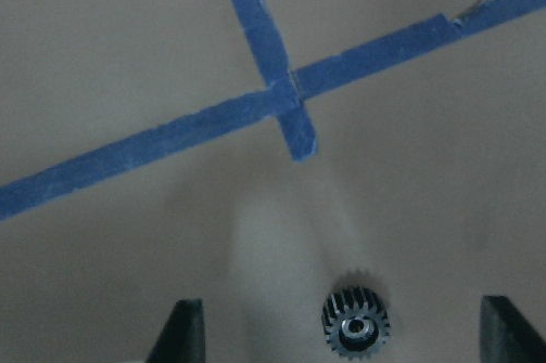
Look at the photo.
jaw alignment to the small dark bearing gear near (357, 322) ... Right: 1 cm, down: 1 cm
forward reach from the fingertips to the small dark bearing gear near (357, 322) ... 1 cm
